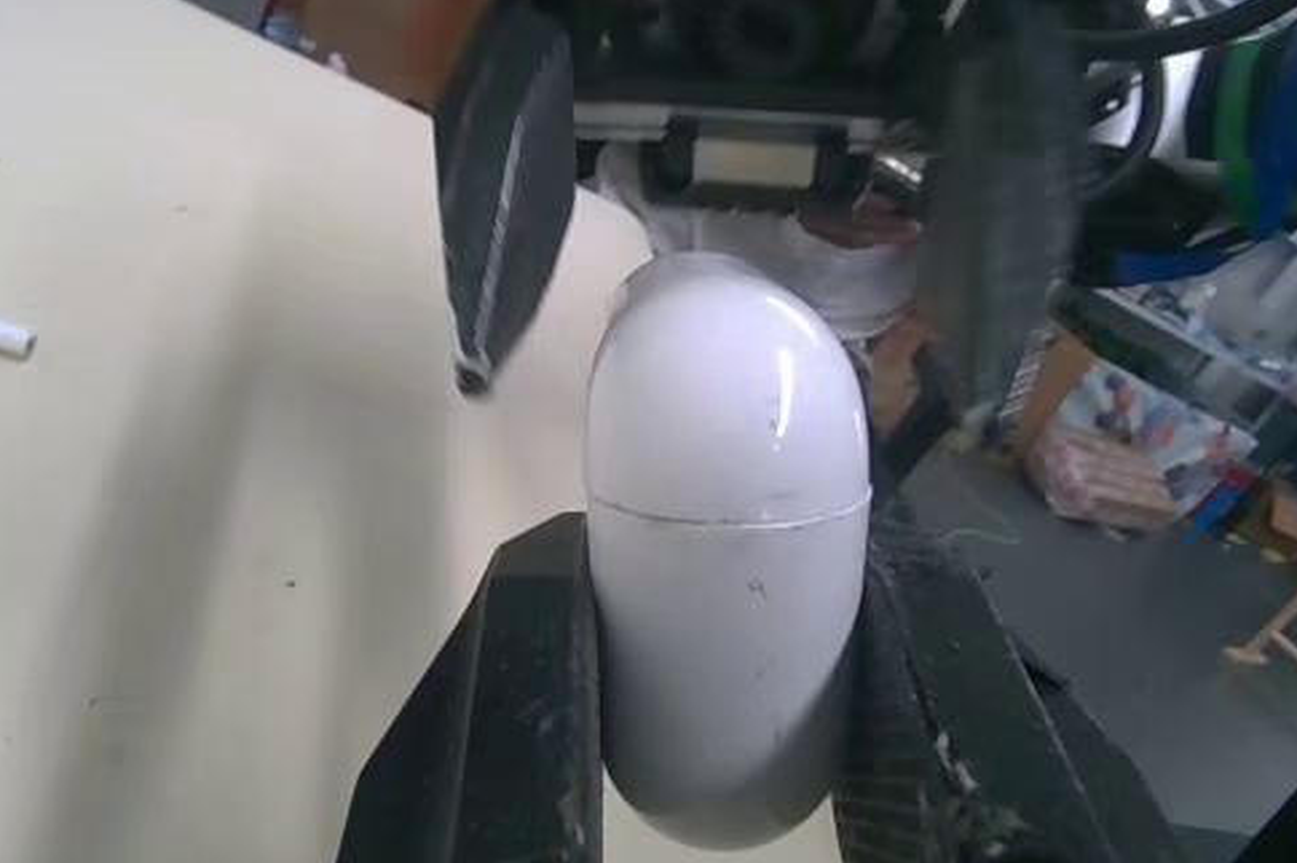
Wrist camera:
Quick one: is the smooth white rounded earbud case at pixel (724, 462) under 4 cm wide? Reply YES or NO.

YES

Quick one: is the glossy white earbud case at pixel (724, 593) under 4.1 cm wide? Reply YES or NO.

YES

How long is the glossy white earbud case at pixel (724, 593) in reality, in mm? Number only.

43

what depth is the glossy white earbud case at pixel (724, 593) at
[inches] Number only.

2.8

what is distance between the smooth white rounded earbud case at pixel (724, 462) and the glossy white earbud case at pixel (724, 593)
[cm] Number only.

0.9

